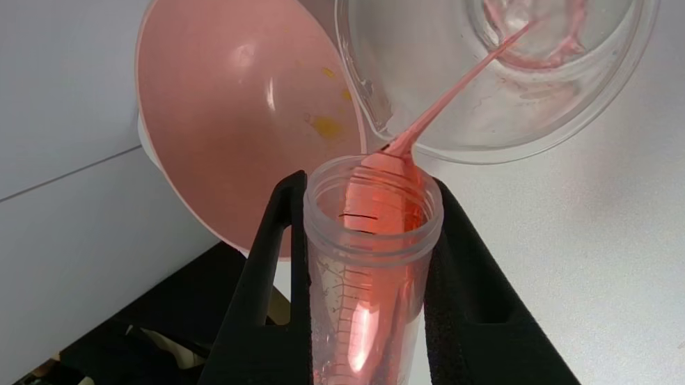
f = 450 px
How far is the spot at pixel column 512, row 362 from where the picture was taken? A rough figure will do. Don't use digits.
seventy millimetres

How far is the spot at pixel column 167, row 326 from where the picture was taken? A rough figure will do. Don't use digits.
seven hundred ninety-one millimetres

How far is the spot at pixel column 461, row 184 from where the picture was taken? A rough figure will do. Don't use digits.
two hundred sixty millimetres

How far is the spot at pixel column 682, row 219 from where the picture was taken? A rough figure will do. Don't use digits.
two hundred nine millimetres

How far is the spot at pixel column 522, row 164 from where the picture was taken? A rough figure will do. Don't use digits.
two hundred thirty-seven millimetres

How far is the spot at pixel column 610, row 136 from where the picture was taken? A rough figure will do. Don't use digits.
two hundred ten millimetres

